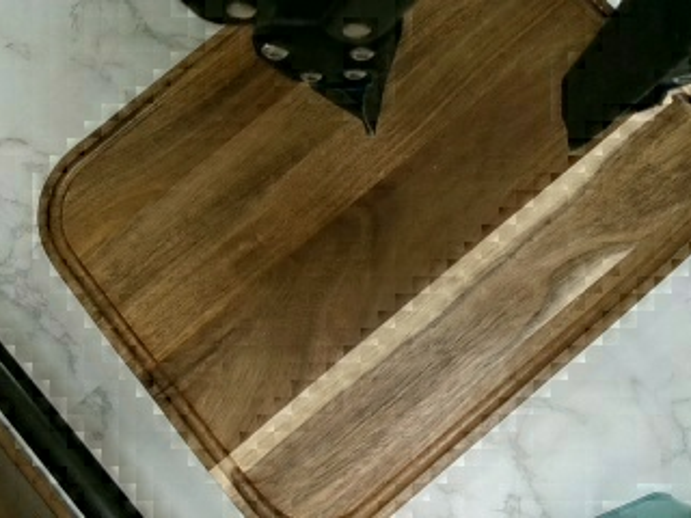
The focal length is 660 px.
The dark wooden tray near (385, 281) is how far from the camera in inches? Round it. -> 17 inches
What's the 3D distance the point at (473, 275) to the dark wooden tray near (385, 281) in inches? Round it. -> 2 inches
Compute the depth of the point at (301, 471) in camera coordinates. In inches, please. Round it. -> 16 inches
